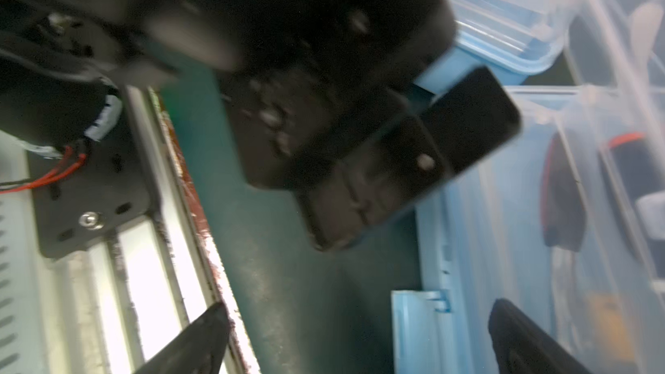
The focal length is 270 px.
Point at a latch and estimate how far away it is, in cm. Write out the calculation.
Pixel: (417, 343)
Opposite edges: (393, 352), (456, 348)
Apparent span = √((456 − 393)² + (352 − 348)²) = 63 px
Actual span ≈ 4.1 cm
Depth = focal length × actual span ÷ apparent span = 270 × 4.1 ÷ 63 = 17.6 cm
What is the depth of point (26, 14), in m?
0.132
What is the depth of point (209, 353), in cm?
8.5
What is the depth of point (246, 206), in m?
0.213
